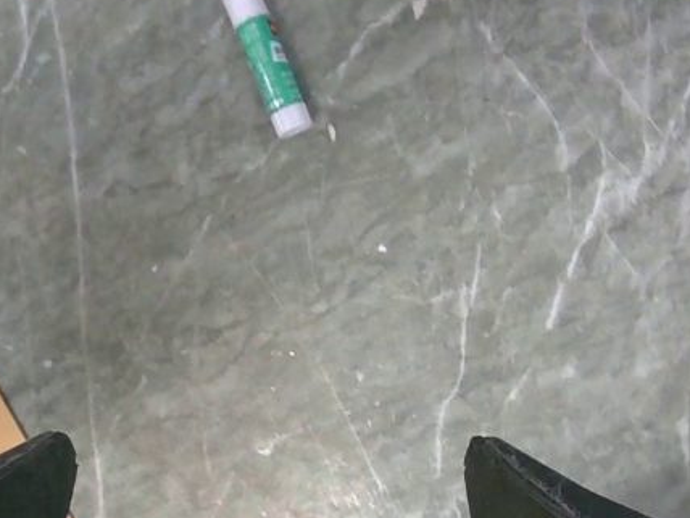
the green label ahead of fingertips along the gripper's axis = 27 centimetres
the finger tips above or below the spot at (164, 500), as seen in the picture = Above
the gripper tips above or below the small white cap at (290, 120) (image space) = Below
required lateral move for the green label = Left
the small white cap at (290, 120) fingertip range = 26 centimetres
